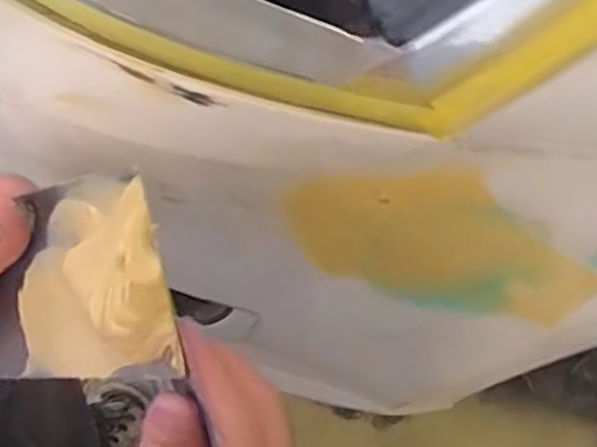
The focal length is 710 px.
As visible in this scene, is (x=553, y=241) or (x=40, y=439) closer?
(x=553, y=241)

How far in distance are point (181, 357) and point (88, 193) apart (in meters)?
0.066

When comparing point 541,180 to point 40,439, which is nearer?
point 541,180

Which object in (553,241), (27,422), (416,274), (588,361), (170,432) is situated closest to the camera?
(170,432)

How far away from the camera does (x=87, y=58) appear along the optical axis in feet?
1.018

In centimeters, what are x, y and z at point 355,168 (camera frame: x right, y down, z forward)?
(2.5, -2.4, 30.3)

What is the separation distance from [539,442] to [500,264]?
55.2 centimetres

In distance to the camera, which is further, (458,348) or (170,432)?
(458,348)

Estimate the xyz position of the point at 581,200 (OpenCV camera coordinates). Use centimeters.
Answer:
(11.8, -0.9, 29.1)

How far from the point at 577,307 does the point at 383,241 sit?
10.3 centimetres

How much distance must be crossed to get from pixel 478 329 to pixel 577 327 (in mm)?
54

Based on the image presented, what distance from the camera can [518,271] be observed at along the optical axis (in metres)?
0.337

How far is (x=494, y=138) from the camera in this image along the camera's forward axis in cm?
27.4

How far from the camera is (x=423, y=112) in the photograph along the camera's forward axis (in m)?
0.271

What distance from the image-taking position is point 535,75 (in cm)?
24.7

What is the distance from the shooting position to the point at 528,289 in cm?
34.7

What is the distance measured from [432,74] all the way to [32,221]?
0.525ft

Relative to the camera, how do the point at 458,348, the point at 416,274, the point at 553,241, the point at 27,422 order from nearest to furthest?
the point at 553,241 < the point at 416,274 < the point at 458,348 < the point at 27,422

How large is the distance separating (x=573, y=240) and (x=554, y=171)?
45 millimetres

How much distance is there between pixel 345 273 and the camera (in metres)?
0.376

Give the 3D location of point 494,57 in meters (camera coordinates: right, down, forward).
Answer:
(0.069, -0.059, 0.247)

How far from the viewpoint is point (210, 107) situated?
29.9 centimetres

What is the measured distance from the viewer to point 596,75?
24.3cm
